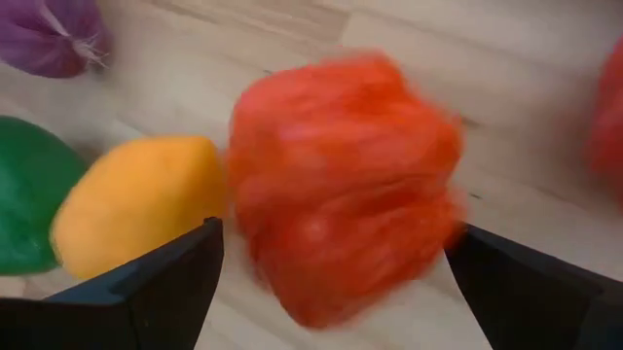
1. The green fruit @ column 42, row 165 is fixed in place; which horizontal direction should the produce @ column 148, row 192 be shifted to reach it?
left
2. gripper goes 7.6 centimeters forward, fingertips past the green fruit @ column 42, row 165?
Yes.
3. What's the vertical direction in the image for the gripper to retreat from the produce?
down
